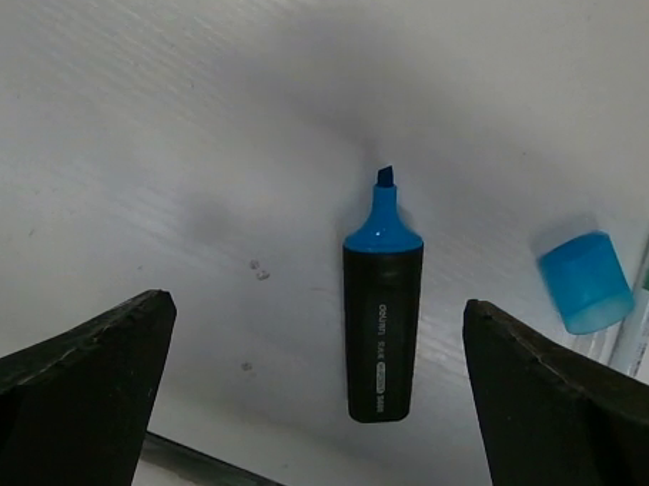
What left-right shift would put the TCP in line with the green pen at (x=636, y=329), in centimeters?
Right: 12.1 centimeters
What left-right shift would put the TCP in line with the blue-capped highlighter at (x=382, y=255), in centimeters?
Right: 2.1 centimeters
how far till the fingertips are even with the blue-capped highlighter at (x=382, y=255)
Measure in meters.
About 0.034 meters
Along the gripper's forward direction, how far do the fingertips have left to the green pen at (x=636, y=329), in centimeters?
About 3.0 centimeters
